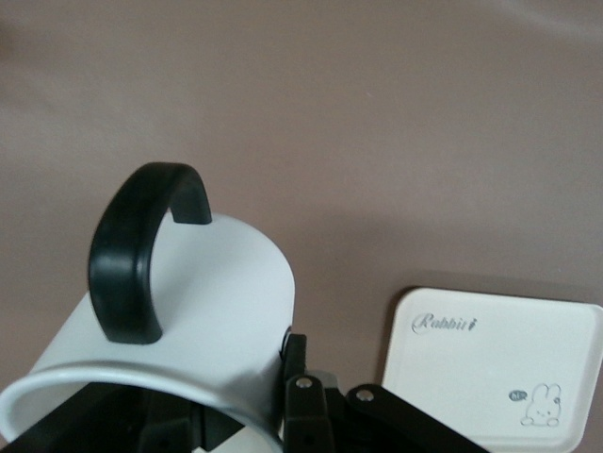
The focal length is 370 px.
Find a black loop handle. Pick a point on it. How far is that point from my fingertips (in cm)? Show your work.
Where the fingertips would meet: at (281, 368), depth ≈ 16.4 cm
Black loop handle: at (160, 186), depth ≈ 10.7 cm
Ahead = object depth - fingertip depth = 10.7 - 16.4 = -5.7 cm
Right of the fingertips ≈ -3.2 cm
Down from the fingertips ≈ -7.5 cm
Total distance = √(ahead² + right² + down²) = √((-5.7)² + (-3.2)² + (-7.5)²) = 9.9 cm
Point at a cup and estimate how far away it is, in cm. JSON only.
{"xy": [185, 311], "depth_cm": 11.7}
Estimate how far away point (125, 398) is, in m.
0.104
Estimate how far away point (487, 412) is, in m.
0.489
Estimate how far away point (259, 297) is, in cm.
14.1
